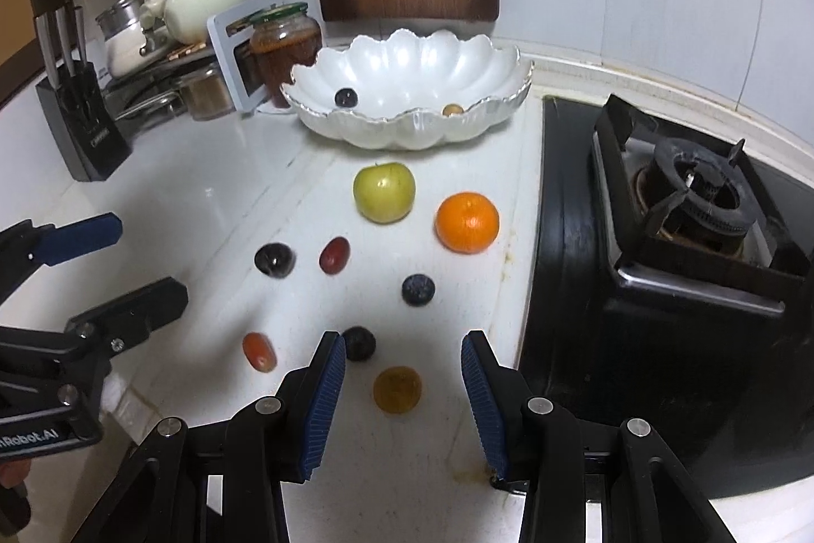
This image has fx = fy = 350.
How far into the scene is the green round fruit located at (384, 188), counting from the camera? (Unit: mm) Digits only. 248
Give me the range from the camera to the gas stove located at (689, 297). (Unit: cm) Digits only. 19.0
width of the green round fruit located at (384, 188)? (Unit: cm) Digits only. 4.6
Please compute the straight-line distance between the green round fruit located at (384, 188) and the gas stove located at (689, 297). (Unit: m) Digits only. 0.247
